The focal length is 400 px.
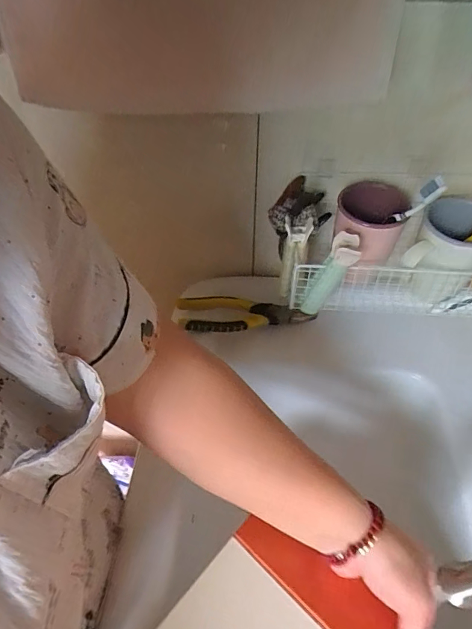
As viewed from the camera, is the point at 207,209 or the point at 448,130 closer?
the point at 448,130

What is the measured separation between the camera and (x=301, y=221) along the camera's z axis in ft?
1.507

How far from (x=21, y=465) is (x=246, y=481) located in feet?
0.537

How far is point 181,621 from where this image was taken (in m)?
0.321

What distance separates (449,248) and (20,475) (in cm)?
42.2

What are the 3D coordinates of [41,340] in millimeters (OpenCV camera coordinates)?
(-88, 12, 183)

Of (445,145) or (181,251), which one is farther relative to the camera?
(181,251)

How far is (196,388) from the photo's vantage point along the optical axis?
28.8cm

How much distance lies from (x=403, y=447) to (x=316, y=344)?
6.61 inches

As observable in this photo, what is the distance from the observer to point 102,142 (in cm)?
46.0

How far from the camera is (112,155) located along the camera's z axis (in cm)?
48.9

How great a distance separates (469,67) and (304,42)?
22.8cm

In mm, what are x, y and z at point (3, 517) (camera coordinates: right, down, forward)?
(-104, 91, 181)

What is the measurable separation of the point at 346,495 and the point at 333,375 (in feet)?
0.862

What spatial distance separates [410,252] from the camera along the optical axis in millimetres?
440

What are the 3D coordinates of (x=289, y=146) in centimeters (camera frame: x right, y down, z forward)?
(5.8, -18.2, 43.7)

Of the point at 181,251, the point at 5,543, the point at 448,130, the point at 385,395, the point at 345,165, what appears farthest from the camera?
the point at 181,251

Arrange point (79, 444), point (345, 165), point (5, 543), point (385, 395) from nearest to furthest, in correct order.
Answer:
1. point (5, 543)
2. point (79, 444)
3. point (345, 165)
4. point (385, 395)

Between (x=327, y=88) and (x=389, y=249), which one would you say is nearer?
(x=327, y=88)

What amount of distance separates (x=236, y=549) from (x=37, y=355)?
10.27 inches

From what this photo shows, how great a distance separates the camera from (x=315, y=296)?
1.525ft

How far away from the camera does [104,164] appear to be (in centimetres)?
50.5

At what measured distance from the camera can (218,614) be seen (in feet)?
1.066
